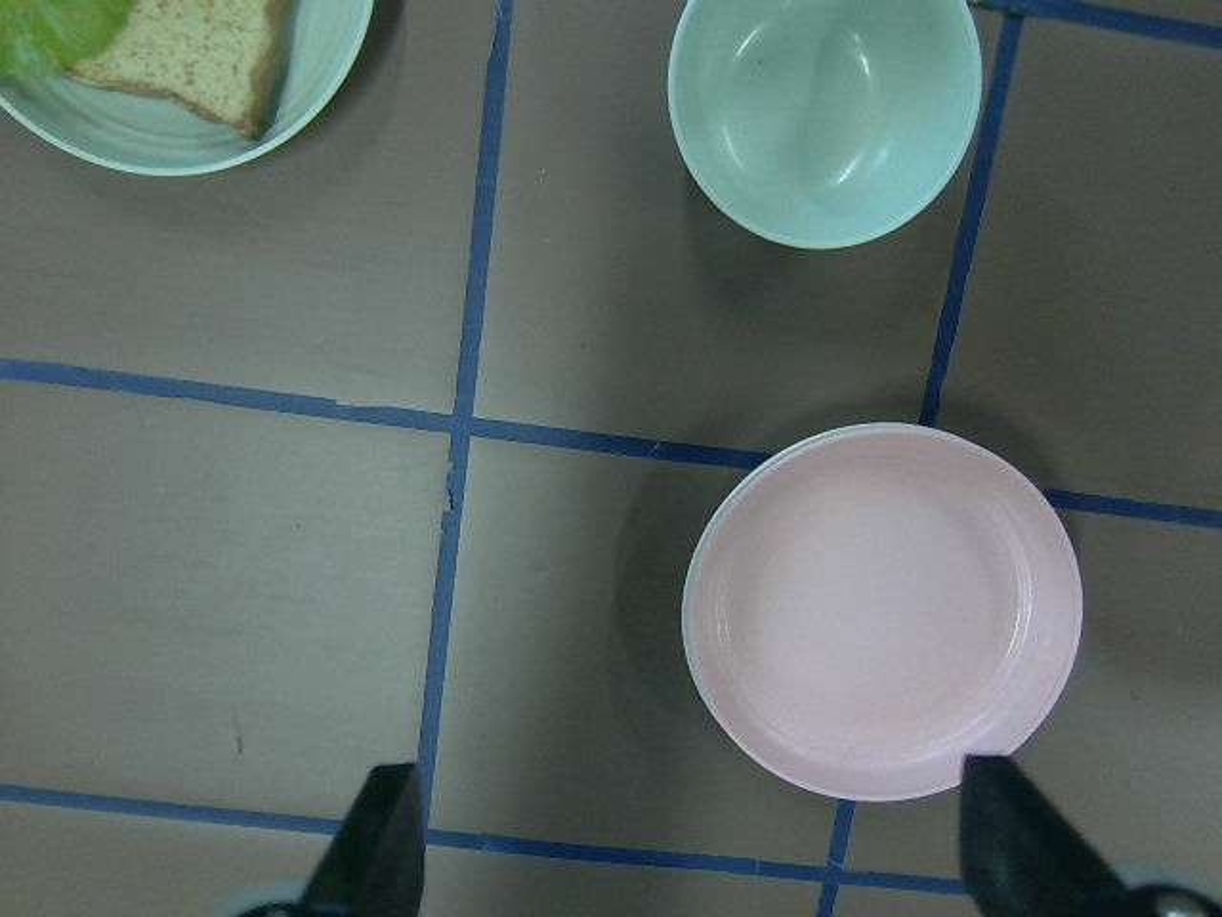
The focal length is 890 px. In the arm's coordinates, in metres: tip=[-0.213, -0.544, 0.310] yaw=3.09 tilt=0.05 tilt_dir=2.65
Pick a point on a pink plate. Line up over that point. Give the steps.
Pink plate: at (884, 587)
Going straight down, the gripper lands at: (617, 491)
Error right in the image ≈ 0.144 m
Error up in the image ≈ -0.057 m
Image right, in the arm's axes = (cos(yaw), sin(yaw)) = (cos(3.09), sin(3.09)) = (-0.999, 0.052)
Image up, in the arm's axes = (-sin(yaw), cos(yaw)) = (-0.052, -0.999)
Move = error right · image right + error up · image up = 0.144 · (-0.999, 0.052) + (-0.057) · (-0.052, -0.999) = (-0.141, 0.064) m
Goal = tip + move = (-0.213, -0.544) + (-0.141, 0.064) = (-0.354, -0.480) m
Length of the move = √((-0.141)² + 0.064²) = 0.155 m
Lined up to begin with (within 0.02 m)? 0.155 ≥ 0.02, so no
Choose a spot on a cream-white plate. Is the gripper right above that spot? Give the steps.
Cream-white plate: at (125, 132)
Going straight down, the gripper lands at: (617, 491)
Error right in the image ≈ -0.232 m
Error up in the image ≈ 0.182 m
Image right, in the arm's axes = (cos(yaw), sin(yaw)) = (cos(3.09), sin(3.09)) = (-0.999, 0.052)
Image up, in the arm's axes = (-sin(yaw), cos(yaw)) = (-0.052, -0.999)
Move = error right · image right + error up · image up = -0.232 · (-0.999, 0.052) + 0.182 · (-0.052, -0.999) = (0.222, -0.194) m
Goal = tip + move = (-0.213, -0.544) + (0.222, -0.194) = (0.009, -0.738) m
Length of the move = √(0.222² + (-0.194)²) = 0.295 m
Lined up (within 0.02 m)? 0.295 ≥ 0.02, so no
